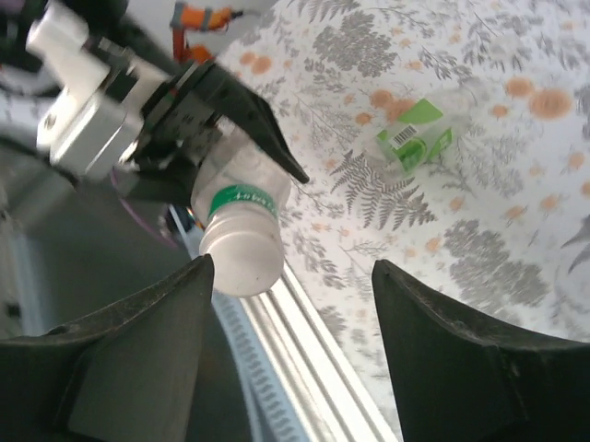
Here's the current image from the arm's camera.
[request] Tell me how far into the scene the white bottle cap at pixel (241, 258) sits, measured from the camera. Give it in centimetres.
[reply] 17.0 centimetres
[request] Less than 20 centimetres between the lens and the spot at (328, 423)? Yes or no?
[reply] No
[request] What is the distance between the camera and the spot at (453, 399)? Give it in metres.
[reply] 0.072 metres
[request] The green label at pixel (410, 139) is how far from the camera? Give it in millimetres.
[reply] 428 millimetres
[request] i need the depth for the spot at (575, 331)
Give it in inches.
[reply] 14.0 inches
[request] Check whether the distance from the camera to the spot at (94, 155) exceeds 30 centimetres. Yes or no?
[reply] No
